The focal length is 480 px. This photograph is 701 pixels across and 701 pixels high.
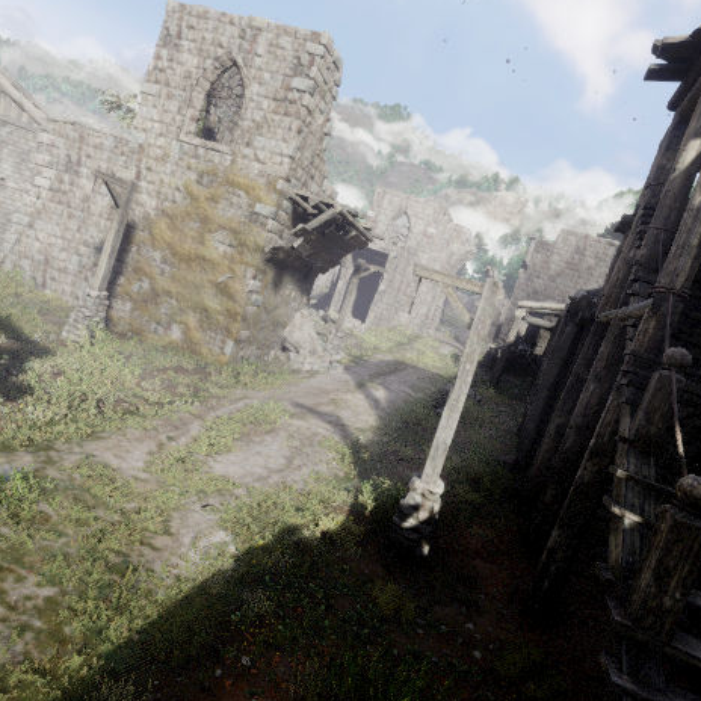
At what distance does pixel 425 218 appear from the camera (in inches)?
1505

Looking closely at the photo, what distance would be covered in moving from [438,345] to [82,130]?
83.5 ft

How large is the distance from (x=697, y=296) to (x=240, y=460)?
29.3 feet

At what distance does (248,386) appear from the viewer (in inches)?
580

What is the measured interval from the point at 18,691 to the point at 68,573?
4.40 feet

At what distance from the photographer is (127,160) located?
1702cm

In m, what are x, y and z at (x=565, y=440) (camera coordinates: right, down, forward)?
(4.30, 1.77, 9.50)

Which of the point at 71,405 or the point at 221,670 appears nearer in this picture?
the point at 221,670

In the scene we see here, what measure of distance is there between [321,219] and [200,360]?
6.13m

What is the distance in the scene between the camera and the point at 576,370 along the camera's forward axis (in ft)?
37.6

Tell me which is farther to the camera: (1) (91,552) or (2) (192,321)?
(2) (192,321)

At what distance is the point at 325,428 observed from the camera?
1300cm

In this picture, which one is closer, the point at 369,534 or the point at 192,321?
the point at 369,534

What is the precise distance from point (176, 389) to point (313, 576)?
7.77m

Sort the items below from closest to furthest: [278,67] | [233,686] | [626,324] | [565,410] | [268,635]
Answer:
[233,686] < [268,635] < [626,324] < [565,410] < [278,67]

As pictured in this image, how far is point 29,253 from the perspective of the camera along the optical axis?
19710 millimetres

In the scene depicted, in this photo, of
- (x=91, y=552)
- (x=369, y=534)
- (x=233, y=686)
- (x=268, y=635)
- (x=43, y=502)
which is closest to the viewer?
(x=233, y=686)

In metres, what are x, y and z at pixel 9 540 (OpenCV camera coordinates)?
(-3.88, 2.15, 5.83)

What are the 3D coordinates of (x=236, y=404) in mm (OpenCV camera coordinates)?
(-2938, 1364, 12790)

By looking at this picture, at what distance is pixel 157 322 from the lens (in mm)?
16889

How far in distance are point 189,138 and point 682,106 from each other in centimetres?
1437

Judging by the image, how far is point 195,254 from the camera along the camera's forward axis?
1644 centimetres

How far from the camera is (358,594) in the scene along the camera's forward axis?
6.75m
